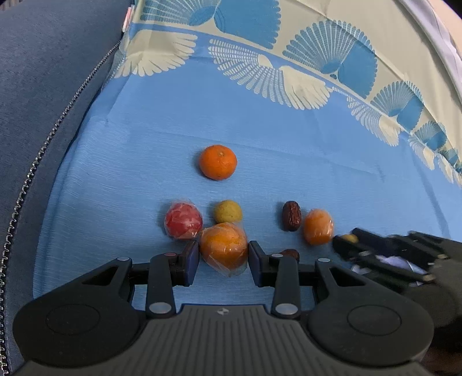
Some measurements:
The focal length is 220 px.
If the camera image is displayed rotated a half-turn, which side, right or left, would the red date be on relative to the wrapped red fruit at pixel (183,220)?
[1] left [2] right
1
To move the view from the wrapped red fruit at pixel (183,220) over to the red date, should the frame pan right or left?
[1] right [2] left
1
